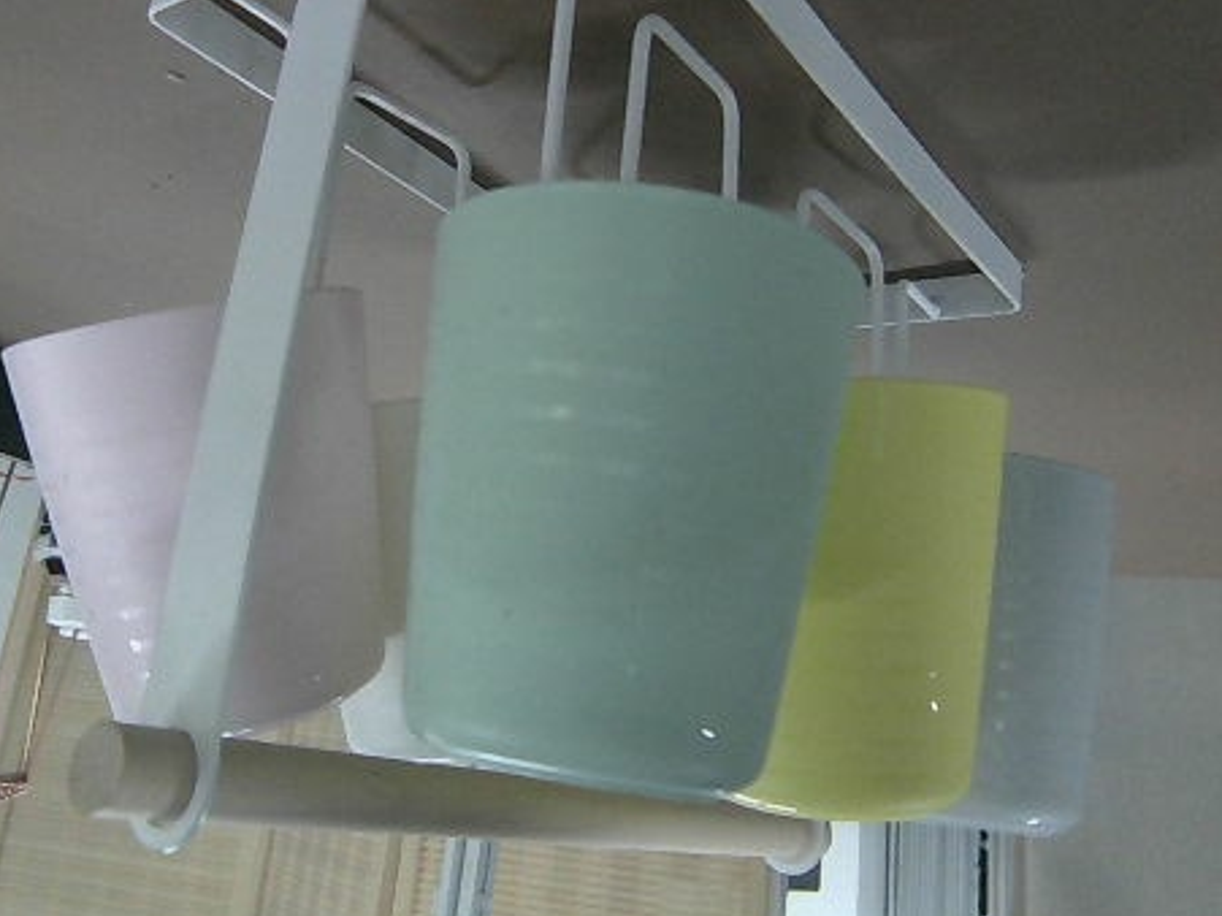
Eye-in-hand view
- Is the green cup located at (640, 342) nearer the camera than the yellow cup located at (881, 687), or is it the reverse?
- the green cup
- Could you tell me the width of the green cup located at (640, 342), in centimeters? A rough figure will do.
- 6 centimeters
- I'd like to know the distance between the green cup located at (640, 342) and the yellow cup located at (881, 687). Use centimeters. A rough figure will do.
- 10 centimeters
